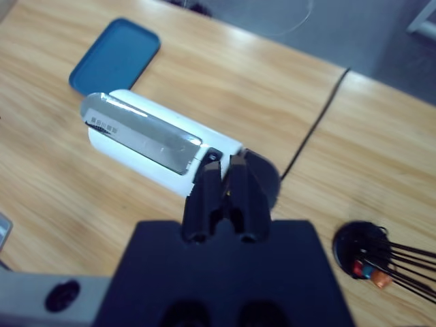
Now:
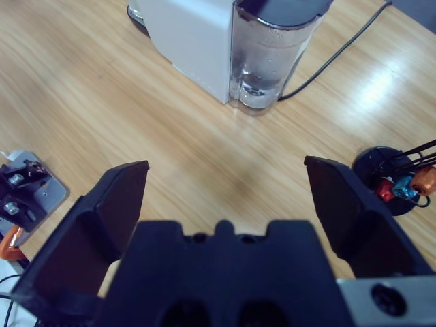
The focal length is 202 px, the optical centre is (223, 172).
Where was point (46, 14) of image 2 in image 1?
[62, 157]
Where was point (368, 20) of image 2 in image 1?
[327, 96]
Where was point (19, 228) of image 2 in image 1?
out of view
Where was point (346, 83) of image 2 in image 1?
[316, 168]
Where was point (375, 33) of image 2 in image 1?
[336, 110]
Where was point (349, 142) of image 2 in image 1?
[326, 221]
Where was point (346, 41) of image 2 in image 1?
[309, 125]
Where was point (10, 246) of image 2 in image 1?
out of view
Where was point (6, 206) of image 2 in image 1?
out of view
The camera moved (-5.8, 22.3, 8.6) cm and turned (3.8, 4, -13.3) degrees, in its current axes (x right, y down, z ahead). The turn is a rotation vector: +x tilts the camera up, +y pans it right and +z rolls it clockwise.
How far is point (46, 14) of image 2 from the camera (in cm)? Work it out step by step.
In image 1: (62, 157)
Lens distortion: too large to triangulate
Depth ≈ 39.3 cm
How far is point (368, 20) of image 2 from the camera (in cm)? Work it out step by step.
In image 1: (327, 96)
Lens distortion: too large to triangulate
Depth ≈ 39.7 cm
